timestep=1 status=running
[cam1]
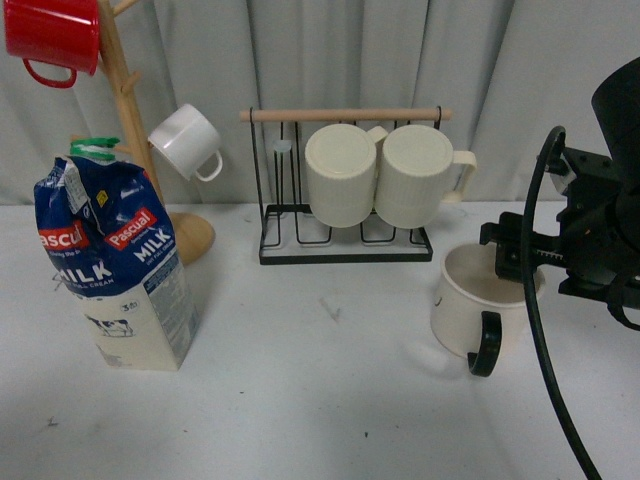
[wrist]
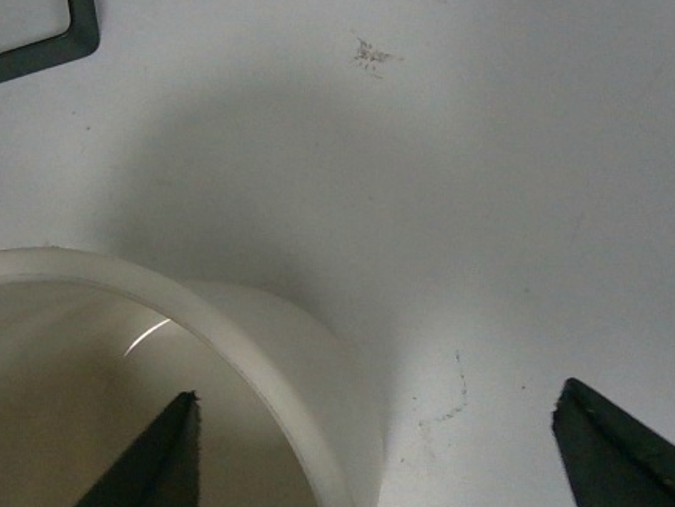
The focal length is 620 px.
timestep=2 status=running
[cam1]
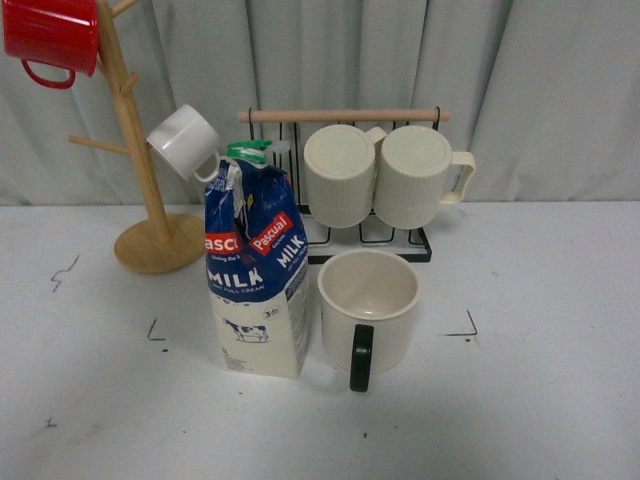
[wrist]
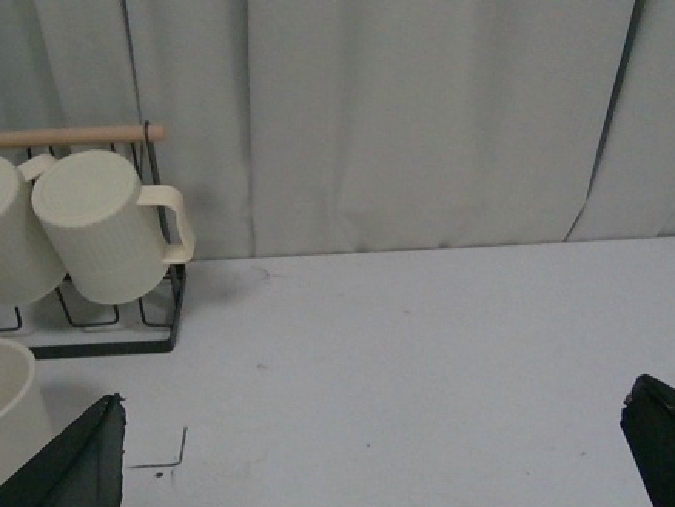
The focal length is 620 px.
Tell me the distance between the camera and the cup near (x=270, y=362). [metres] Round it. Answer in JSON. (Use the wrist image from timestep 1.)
{"estimate_m": 0.08}
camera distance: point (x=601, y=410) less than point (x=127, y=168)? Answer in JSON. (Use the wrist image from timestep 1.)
{"estimate": true}
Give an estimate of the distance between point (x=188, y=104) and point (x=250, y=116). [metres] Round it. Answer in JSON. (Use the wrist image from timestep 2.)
{"estimate_m": 0.06}
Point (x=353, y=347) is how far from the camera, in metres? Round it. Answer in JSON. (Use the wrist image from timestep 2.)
{"estimate_m": 0.52}
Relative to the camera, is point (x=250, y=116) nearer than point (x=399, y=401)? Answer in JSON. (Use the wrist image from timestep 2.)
{"estimate": false}
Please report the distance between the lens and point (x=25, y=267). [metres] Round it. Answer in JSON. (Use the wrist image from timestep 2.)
{"estimate_m": 0.44}
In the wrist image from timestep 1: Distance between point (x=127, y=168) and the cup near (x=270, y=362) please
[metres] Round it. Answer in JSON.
{"estimate_m": 0.12}
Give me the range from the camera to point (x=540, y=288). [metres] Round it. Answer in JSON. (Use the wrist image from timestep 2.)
{"estimate_m": 0.61}
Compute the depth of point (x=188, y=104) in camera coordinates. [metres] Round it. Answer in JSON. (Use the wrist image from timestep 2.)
{"estimate_m": 0.53}
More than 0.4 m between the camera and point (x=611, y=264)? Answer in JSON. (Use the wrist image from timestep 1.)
{"estimate": false}
